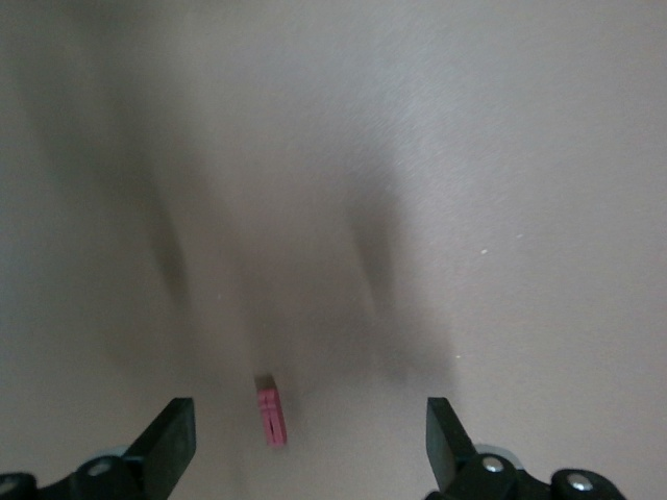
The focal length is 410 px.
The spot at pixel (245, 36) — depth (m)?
That's 0.163m.

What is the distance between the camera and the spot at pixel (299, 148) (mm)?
Estimated at 170mm.

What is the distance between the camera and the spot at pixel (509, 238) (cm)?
About 17.4cm.

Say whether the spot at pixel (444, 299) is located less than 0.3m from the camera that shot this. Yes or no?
yes

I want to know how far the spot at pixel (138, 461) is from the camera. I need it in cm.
Estimated at 11.3cm.

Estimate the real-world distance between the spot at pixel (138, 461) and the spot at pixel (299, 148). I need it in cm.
About 12.5cm.

